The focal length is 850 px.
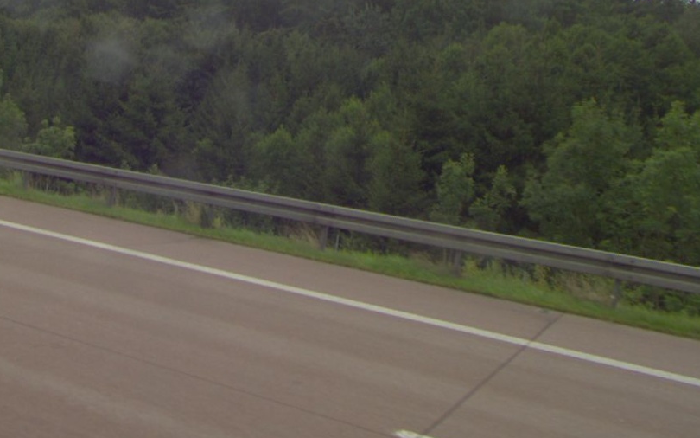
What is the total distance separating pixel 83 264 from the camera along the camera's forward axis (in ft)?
29.3

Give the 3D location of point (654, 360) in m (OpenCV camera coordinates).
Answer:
(2.79, 1.25, 9.02)

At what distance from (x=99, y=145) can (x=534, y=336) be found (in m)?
50.1

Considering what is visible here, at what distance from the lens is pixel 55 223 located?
472 inches

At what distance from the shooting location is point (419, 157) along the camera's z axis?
43.0m

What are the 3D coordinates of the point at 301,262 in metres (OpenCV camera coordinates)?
(-0.69, 0.57, 11.93)

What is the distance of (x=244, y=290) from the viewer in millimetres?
8983

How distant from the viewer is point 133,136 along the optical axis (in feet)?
171

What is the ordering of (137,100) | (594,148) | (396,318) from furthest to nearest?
1. (137,100)
2. (594,148)
3. (396,318)

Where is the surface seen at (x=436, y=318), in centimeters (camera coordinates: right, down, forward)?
(84, 97, 936)

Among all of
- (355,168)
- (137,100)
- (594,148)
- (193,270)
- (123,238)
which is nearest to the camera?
(193,270)

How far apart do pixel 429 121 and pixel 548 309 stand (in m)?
36.8

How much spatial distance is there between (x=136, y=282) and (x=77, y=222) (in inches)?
171

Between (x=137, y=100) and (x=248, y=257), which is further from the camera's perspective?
(x=137, y=100)

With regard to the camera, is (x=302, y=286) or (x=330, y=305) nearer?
(x=330, y=305)

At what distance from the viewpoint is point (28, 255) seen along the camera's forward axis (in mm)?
8737

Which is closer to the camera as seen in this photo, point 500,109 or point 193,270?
point 193,270

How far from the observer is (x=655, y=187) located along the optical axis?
110ft

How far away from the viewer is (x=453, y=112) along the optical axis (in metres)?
47.9

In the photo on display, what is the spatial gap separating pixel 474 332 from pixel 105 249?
14.3 ft

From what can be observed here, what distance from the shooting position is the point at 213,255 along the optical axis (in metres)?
11.2

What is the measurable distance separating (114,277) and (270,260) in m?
3.60

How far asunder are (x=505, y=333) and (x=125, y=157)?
4503 centimetres
